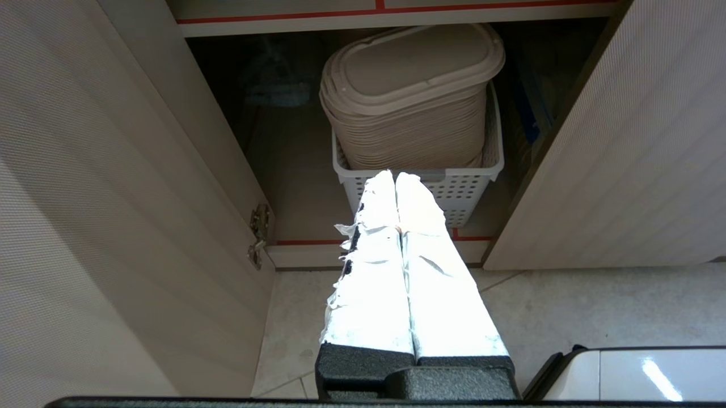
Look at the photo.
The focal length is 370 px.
How much farther into the scene does the white perforated basket at 454,189 lie than the surface at 603,373? Give it in inches. Round it. Number only.
Answer:
7
Out of the hinge at 258,232 and the surface at 717,377, which is closer in?
Answer:
surface at 717,377
Find the depth of the surface at 208,225. Give it in inches. Round it. Number only.
Answer:
18
Determine the additional camera distance of the surface at 568,338 over the surface at 189,205. Give it in inches. Round it. Number only.
Answer:
10
what's the real distance the hinge at 258,232 to the white perforated basket at 454,189
Give it in inches. Round it. Number only.
Answer:
13
In this picture, how far from the camera is the surface at 149,119? Give it in inches. Round it. Number only.
Answer:
14
The surface at 126,51 is how far from the camera? Give it in inches. Round it. Number only.
Answer:
13
